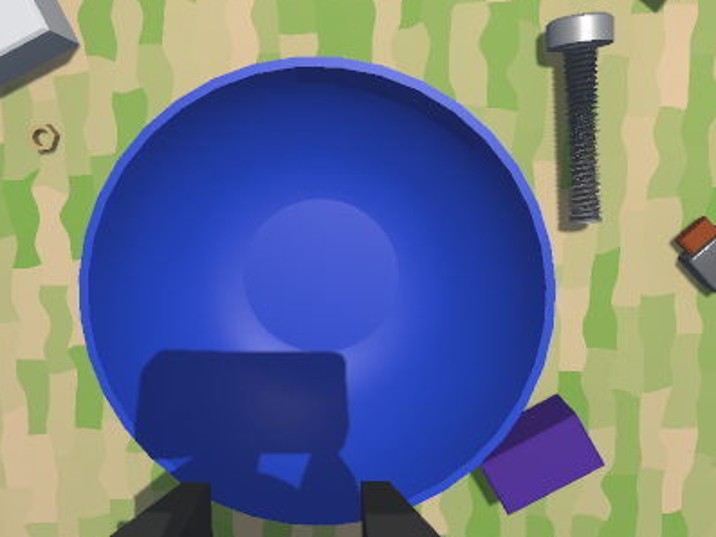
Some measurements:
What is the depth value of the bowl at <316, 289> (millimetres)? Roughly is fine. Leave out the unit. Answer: 258
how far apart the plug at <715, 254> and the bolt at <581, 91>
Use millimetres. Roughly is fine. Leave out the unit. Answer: 80
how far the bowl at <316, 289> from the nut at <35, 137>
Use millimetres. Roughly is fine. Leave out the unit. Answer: 124
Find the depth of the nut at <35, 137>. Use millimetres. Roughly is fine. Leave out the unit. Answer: 249
